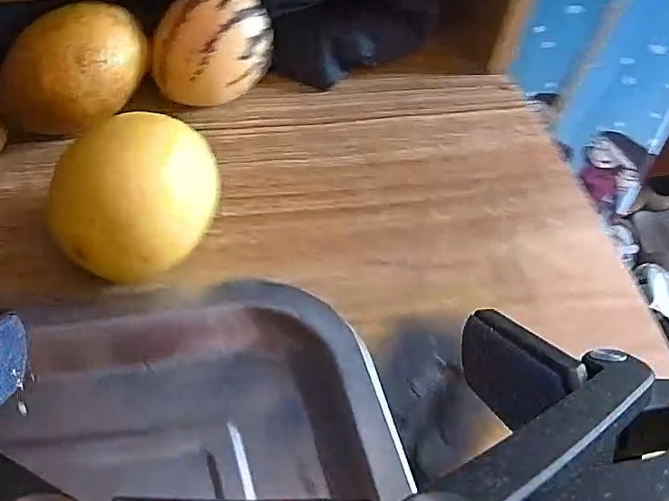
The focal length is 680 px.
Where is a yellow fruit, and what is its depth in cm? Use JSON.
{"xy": [132, 187], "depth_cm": 21.5}
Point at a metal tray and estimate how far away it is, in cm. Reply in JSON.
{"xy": [227, 392], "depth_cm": 21.2}
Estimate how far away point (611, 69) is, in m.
0.439
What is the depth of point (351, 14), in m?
0.319
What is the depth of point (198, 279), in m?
0.245
